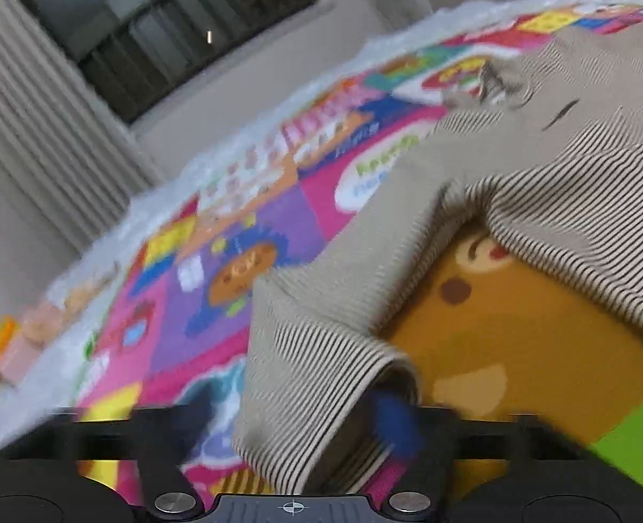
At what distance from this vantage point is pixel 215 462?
0.204 meters

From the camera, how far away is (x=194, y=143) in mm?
1942

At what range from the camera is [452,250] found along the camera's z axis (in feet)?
0.785

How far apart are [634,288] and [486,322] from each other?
78mm

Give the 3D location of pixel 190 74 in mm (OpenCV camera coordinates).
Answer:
(-670, -997, 1858)

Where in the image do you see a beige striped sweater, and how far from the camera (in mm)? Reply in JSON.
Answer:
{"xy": [584, 163], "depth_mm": 183}

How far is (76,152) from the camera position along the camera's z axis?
1.670 metres

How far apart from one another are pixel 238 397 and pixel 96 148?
75.61 inches

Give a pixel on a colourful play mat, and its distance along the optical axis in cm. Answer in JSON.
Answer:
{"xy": [206, 312], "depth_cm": 35.1}

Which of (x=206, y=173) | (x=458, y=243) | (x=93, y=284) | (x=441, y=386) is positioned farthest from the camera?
(x=206, y=173)

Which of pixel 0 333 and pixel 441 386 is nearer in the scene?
pixel 441 386

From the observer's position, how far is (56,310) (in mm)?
692

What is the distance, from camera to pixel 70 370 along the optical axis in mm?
442

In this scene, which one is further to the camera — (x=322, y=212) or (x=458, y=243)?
(x=322, y=212)

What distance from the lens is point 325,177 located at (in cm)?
43.2

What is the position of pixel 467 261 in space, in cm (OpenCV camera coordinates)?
(8.5, -0.1, 22.3)

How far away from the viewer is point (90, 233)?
5.994 feet

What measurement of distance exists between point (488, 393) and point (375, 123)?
40.5 centimetres

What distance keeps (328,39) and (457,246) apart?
2049 millimetres
